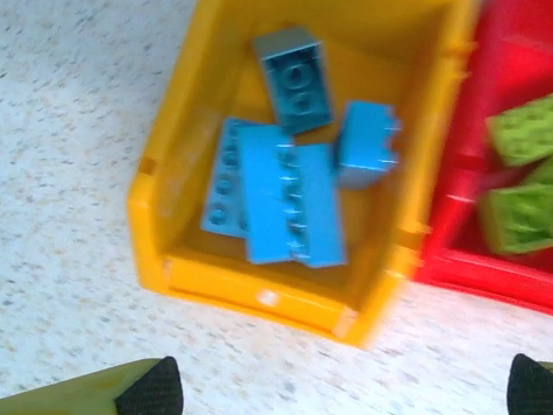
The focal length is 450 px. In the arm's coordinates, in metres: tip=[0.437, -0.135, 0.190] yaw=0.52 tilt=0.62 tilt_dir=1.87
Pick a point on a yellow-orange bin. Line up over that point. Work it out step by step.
Yellow-orange bin: at (392, 22)
Where the gripper would land: (306, 320)
Gap right in the image ≈ 0.042 m
Gap up in the image ≈ 0.154 m
Image right, in the arm's axes = (cos(yaw), sin(yaw)) = (cos(0.52), sin(0.52)) = (0.868, 0.497)
Image up, in the arm's axes = (-sin(yaw), cos(yaw)) = (-0.497, 0.868)
Move = gap right × image right + gap up × image up = 0.042 × (0.868, 0.497) + 0.154 × (-0.497, 0.868) = (-0.040, 0.155) m
Goal = tip + move = (0.437, -0.135) + (-0.040, 0.155) = (0.397, 0.020) m
Distance to move = √((-0.040)² + 0.155²) = 0.160 m
Lined up to begin with (within 0.02 m)? 0.160 ≥ 0.02, so no
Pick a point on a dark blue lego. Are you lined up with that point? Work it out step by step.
Dark blue lego: at (291, 57)
Where the gripper would land: (306, 320)
Gap right in the image ≈ -0.010 m
Gap up in the image ≈ 0.137 m
Image right, in the arm's axes = (cos(yaw), sin(yaw)) = (cos(0.52), sin(0.52)) = (0.868, 0.497)
Image up, in the arm's axes = (-sin(yaw), cos(yaw)) = (-0.497, 0.868)
Move = gap right × image right + gap up × image up = -0.010 × (0.868, 0.497) + 0.137 × (-0.497, 0.868) = (-0.077, 0.114) m
Goal = tip + move = (0.437, -0.135) + (-0.077, 0.114) = (0.360, -0.021) m
Distance to move = √((-0.077)² + 0.114²) = 0.138 m
Lined up (within 0.02 m)? 0.138 ≥ 0.02, so no
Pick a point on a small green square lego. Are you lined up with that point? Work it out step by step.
Small green square lego: at (527, 133)
Where the gripper would land: (306, 320)
Gap right in the image ≈ 0.129 m
Gap up in the image ≈ 0.106 m
Image right, in the arm's axes = (cos(yaw), sin(yaw)) = (cos(0.52), sin(0.52)) = (0.868, 0.497)
Image up, in the arm's axes = (-sin(yaw), cos(yaw)) = (-0.497, 0.868)
Move = gap right × image right + gap up × image up = 0.129 × (0.868, 0.497) + 0.106 × (-0.497, 0.868) = (0.059, 0.156) m
Goal = tip + move = (0.437, -0.135) + (0.059, 0.156) = (0.496, 0.021) m
Distance to move = √(0.059² + 0.156²) = 0.167 m
Lined up (within 0.02 m)? 0.167 ≥ 0.02, so no
